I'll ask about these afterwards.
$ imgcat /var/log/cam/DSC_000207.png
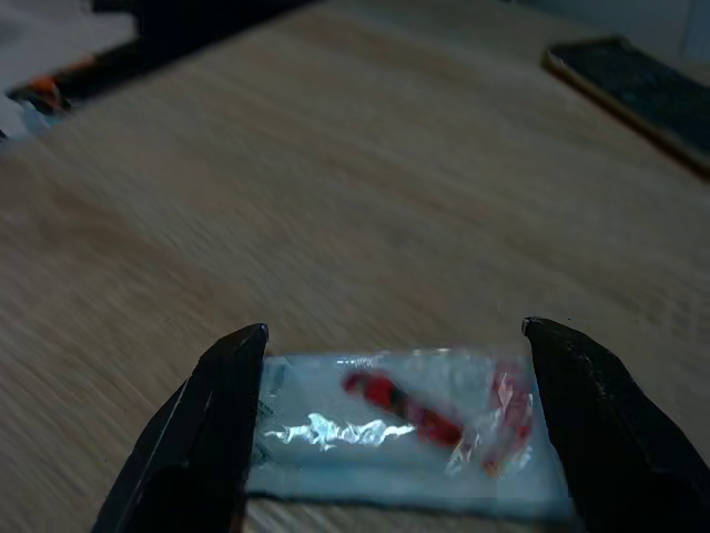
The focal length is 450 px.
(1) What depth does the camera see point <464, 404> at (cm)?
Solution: About 10.4 centimetres.
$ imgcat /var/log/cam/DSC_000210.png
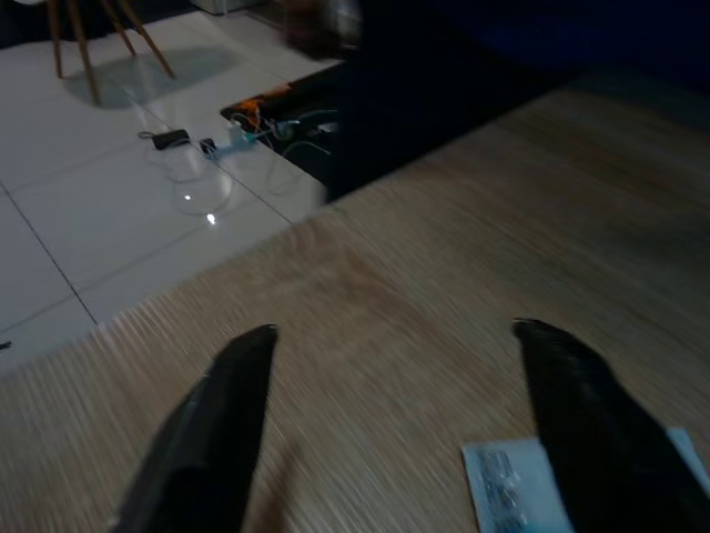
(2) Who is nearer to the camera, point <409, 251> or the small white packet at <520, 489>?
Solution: The small white packet at <520, 489>.
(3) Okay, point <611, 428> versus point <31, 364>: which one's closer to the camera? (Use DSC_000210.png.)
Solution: Point <611, 428>.
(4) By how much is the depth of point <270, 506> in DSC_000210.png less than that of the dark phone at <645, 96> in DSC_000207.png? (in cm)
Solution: 9.3 centimetres.
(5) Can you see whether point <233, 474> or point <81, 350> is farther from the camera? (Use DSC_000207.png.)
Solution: Point <81, 350>.
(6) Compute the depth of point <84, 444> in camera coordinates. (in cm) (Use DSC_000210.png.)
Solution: About 15.5 centimetres.
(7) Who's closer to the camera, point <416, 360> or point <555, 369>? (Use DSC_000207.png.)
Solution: Point <555, 369>.
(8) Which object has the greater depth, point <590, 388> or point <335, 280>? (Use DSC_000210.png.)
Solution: Point <335, 280>.
